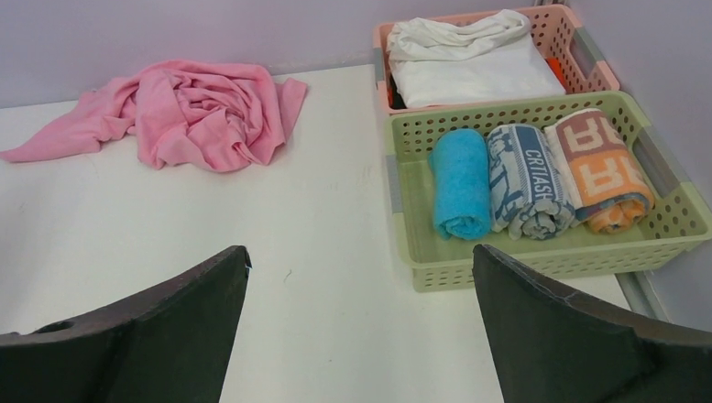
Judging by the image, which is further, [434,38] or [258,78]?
[258,78]

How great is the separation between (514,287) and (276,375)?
0.355 metres

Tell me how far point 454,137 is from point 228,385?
373mm

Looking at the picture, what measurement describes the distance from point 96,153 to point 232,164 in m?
0.245

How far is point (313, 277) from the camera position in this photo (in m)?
0.462

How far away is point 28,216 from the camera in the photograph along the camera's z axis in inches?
22.39

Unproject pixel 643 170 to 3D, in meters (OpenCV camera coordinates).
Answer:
(0.323, -0.034, 0.435)

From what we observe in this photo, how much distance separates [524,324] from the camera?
10.2 cm

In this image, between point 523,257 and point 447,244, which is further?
point 447,244

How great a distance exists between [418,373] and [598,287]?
21.7 centimetres

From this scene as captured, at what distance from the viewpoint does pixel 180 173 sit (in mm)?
587

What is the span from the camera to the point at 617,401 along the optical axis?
64 mm

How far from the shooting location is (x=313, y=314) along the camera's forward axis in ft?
1.429

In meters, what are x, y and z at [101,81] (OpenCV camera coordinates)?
(-0.446, -0.209, 0.700)

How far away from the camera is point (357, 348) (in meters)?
0.409

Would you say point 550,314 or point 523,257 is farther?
point 523,257

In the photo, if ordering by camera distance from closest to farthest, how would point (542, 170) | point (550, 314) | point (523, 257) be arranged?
point (550, 314), point (523, 257), point (542, 170)

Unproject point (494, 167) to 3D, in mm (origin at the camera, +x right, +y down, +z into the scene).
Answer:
(164, -40, 466)

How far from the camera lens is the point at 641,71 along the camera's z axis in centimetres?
45.0

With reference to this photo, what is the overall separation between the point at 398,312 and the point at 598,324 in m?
0.366

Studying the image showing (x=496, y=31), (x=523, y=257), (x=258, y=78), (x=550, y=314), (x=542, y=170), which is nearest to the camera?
(x=550, y=314)

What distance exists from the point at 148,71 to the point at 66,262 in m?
0.317

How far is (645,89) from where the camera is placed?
0.445 meters
